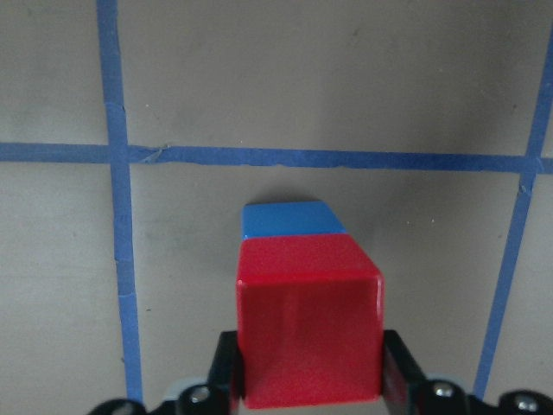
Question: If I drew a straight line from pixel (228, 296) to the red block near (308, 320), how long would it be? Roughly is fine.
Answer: The distance of pixel (228, 296) from the red block near (308, 320) is about 12 centimeters.

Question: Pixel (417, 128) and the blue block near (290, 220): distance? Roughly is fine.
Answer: Measured point to point, pixel (417, 128) and the blue block near (290, 220) are 9 centimeters apart.

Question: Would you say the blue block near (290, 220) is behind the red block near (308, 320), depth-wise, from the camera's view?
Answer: Yes

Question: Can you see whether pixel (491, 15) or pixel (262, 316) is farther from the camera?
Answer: Given pixel (491, 15) and pixel (262, 316), the farther one from the lens is pixel (491, 15).

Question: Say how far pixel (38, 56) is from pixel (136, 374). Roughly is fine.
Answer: Pixel (38, 56) and pixel (136, 374) sit about 19 centimeters from each other.

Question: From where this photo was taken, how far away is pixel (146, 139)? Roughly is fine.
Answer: The estimated depth of pixel (146, 139) from the camera is 21 centimeters.

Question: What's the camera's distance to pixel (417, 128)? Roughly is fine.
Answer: Measured from the camera, pixel (417, 128) is 23 centimeters away.

